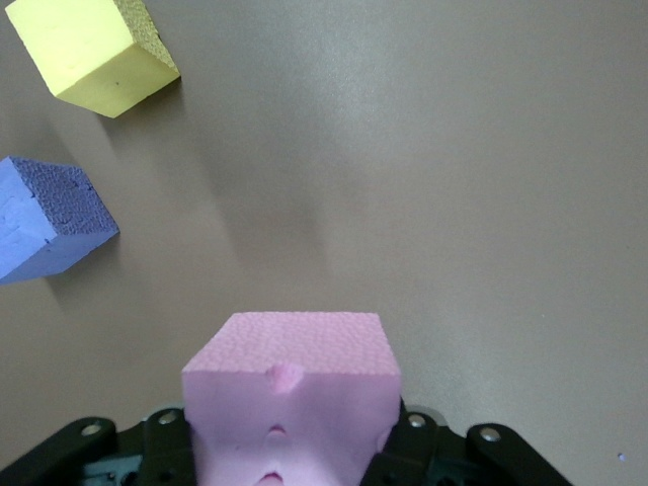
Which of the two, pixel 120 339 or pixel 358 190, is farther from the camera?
pixel 120 339

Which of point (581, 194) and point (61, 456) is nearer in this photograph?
point (61, 456)

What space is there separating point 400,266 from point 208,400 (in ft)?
0.68

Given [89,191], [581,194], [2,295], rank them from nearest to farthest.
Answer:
[581,194]
[89,191]
[2,295]

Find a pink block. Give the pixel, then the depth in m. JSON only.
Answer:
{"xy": [293, 390], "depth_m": 0.097}

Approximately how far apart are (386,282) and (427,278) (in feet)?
0.10

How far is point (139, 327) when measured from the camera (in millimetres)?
309

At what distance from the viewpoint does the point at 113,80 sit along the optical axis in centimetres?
24.9

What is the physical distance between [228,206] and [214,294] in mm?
68

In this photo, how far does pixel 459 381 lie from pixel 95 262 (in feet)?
0.97

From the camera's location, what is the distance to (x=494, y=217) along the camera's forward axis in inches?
10.87

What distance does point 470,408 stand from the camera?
0.961ft

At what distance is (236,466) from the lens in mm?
97

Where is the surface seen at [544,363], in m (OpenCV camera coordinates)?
(0.159, 0.085, 0.285)

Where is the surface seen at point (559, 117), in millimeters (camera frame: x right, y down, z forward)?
(158, -88, 265)

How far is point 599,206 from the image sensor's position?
0.27 meters

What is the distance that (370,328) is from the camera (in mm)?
123

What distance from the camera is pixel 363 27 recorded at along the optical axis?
0.27 meters
